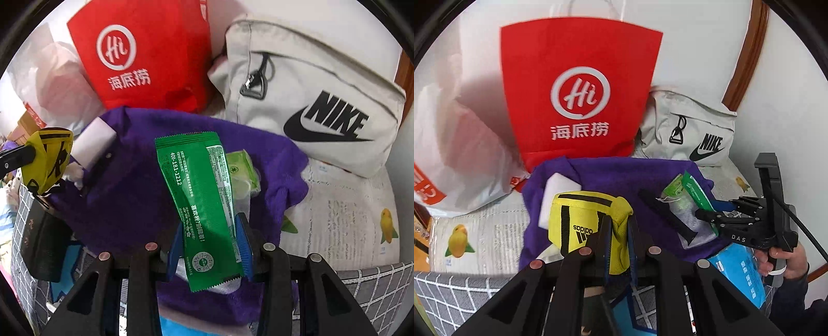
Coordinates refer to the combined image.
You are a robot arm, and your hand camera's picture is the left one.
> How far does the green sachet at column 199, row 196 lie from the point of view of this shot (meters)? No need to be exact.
Approximately 0.11 meters
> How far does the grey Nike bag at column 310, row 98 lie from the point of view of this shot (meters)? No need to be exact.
Approximately 0.14 meters
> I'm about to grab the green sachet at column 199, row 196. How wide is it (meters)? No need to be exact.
Approximately 0.04 meters
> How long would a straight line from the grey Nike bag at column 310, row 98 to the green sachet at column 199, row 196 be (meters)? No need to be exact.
Approximately 0.16 meters
